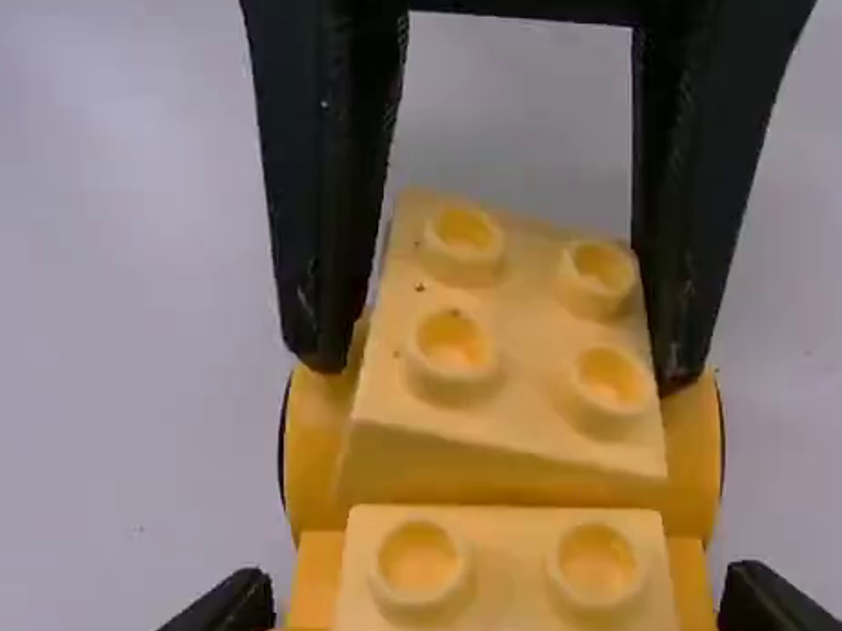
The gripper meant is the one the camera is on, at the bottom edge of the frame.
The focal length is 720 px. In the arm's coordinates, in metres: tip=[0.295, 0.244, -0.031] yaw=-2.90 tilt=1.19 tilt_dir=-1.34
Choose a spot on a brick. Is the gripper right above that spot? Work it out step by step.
Brick: pixel (513, 339)
Going straight down, the gripper lands at: (502, 606)
Gap right in the image ≈ 0.000 m
Gap up in the image ≈ 0.016 m
Image right, in the arm's axes = (cos(yaw), sin(yaw)) = (cos(-2.90), sin(-2.90)) = (-0.971, -0.239)
Image up, in the arm's axes = (-sin(yaw), cos(yaw)) = (0.239, -0.971)
Move = gap right * image right + gap up * image up = 0.000 * (-0.971, -0.239) + 0.016 * (0.239, -0.971) = (0.004, -0.016) m
Goal = tip + move = (0.295, 0.244) + (0.004, -0.016) = (0.299, 0.228) m
Distance to move = sqrt(0.004^2 + (-0.016)^2) = 0.016 m
Lined up (within 0.02 m)? 0.016 < 0.02, so yes
